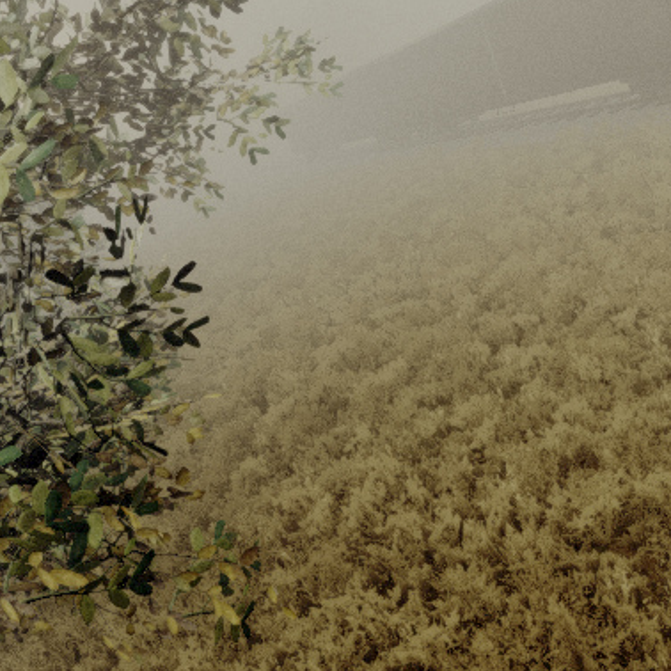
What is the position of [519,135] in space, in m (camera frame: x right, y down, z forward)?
(7.61, -8.28, 22.00)

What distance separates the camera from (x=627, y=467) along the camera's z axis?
16.9ft

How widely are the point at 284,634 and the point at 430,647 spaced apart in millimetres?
1718

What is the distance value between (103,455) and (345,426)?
5066mm

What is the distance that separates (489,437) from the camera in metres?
6.80

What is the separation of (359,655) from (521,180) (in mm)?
13862

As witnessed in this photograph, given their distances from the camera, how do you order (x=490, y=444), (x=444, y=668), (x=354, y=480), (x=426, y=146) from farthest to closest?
(x=426, y=146) → (x=354, y=480) → (x=490, y=444) → (x=444, y=668)

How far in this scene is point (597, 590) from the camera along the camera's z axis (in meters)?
4.47

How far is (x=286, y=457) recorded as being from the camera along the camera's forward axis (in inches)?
349

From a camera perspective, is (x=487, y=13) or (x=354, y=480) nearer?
(x=354, y=480)

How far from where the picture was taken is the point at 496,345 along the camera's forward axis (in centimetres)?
929

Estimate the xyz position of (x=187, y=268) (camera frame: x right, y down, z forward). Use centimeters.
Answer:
(-97, -47, 404)

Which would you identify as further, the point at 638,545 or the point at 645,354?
the point at 645,354

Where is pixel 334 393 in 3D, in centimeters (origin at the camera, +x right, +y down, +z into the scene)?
(6, 93, 968)

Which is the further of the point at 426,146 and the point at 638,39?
the point at 426,146

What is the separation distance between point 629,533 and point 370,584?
105 inches

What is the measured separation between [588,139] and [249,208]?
25.2m

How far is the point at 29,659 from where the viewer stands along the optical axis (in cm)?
736

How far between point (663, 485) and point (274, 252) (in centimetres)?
1795

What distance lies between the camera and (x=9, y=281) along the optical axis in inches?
104

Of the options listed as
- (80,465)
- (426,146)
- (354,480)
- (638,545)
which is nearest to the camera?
(80,465)

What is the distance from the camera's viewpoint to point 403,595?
5816mm
